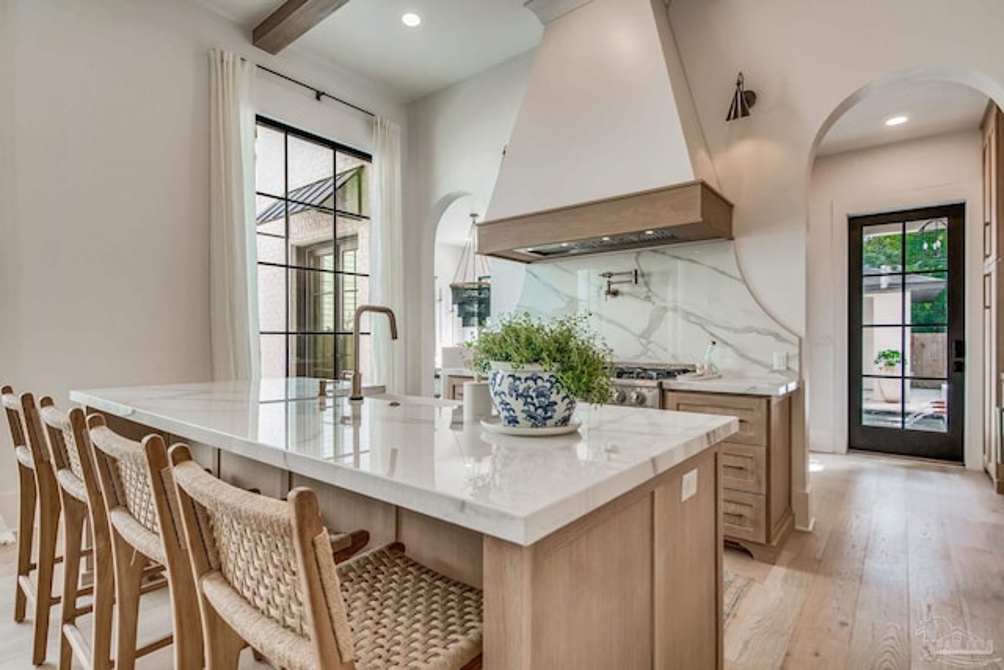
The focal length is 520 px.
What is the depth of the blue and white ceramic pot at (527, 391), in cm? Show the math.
Endpoints: (491, 398), (576, 398)
Actual span ≈ 20.2 cm
Span in the image = 576 - 491 = 85 px
Distance = focal length × actual span / span in the image = 520 × 20.2 / 85 = 123.6 cm
